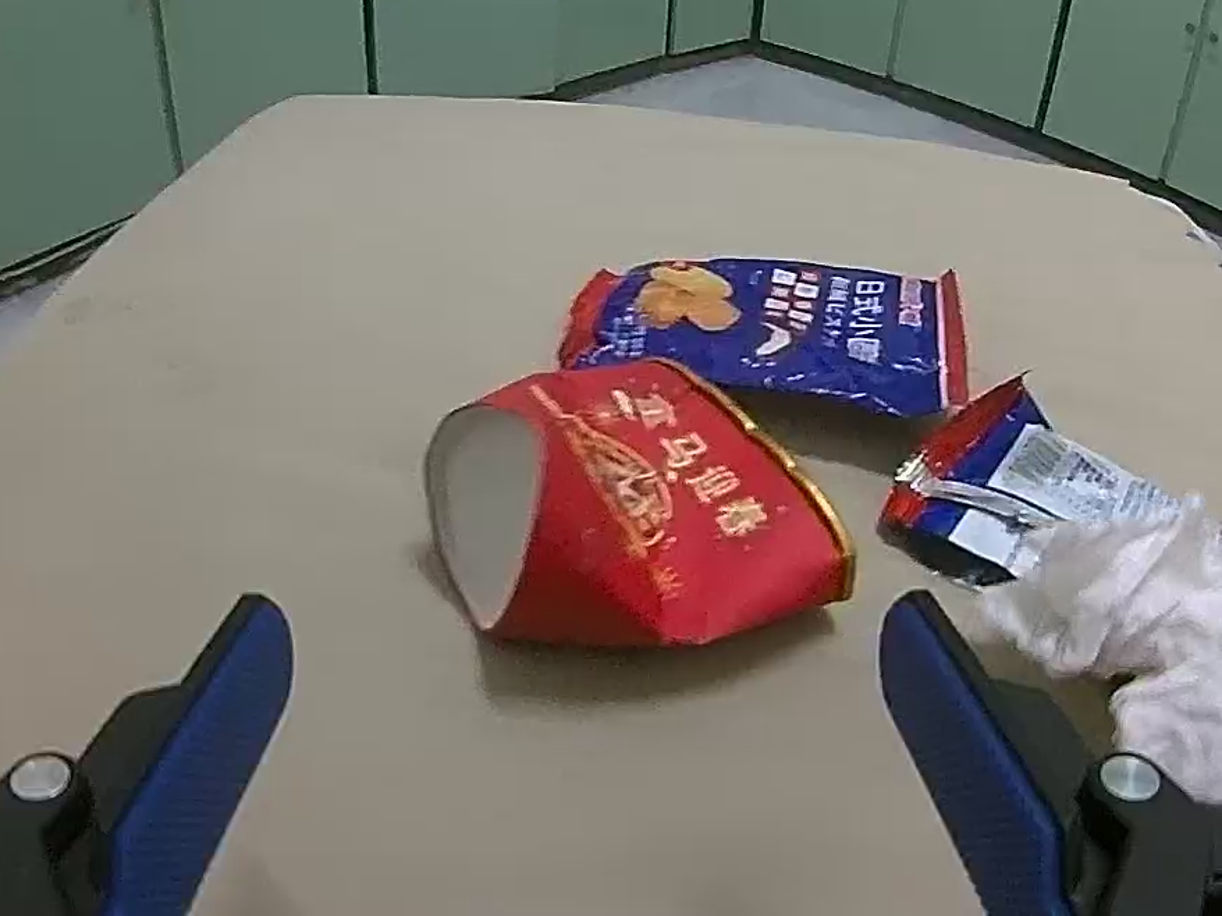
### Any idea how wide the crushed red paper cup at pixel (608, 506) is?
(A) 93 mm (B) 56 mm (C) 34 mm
A

